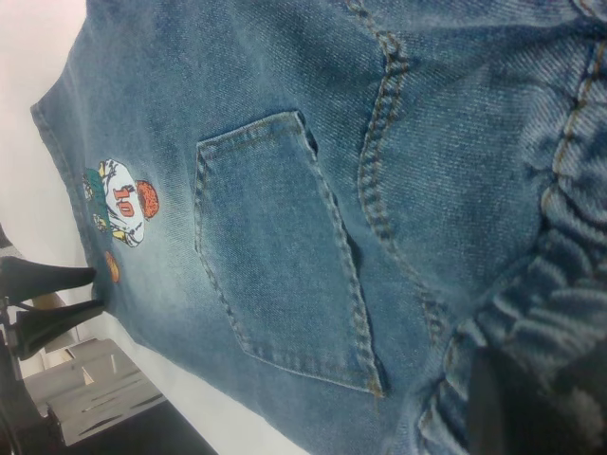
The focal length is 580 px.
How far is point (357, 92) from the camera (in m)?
0.20
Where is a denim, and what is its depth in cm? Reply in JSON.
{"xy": [365, 182], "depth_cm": 19.3}
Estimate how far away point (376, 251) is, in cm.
21.0
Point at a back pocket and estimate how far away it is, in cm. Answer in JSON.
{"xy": [272, 248], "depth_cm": 27.4}
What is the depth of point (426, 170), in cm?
17.1
